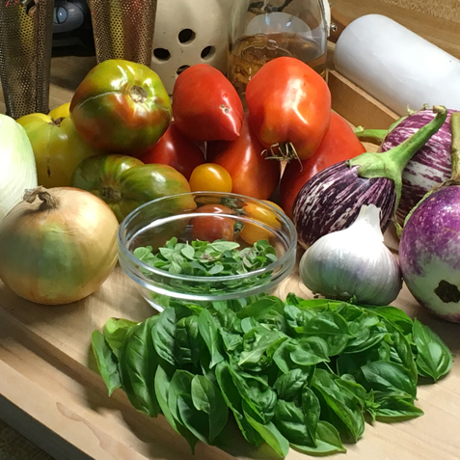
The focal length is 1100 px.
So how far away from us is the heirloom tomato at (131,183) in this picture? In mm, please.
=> It's about 833 mm away.
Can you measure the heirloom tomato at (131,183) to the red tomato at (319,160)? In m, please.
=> That's roughly 0.156 m.
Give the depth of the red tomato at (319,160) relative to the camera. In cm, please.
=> 87.7 cm or so.
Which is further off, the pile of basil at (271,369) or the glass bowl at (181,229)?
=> Probably the glass bowl.
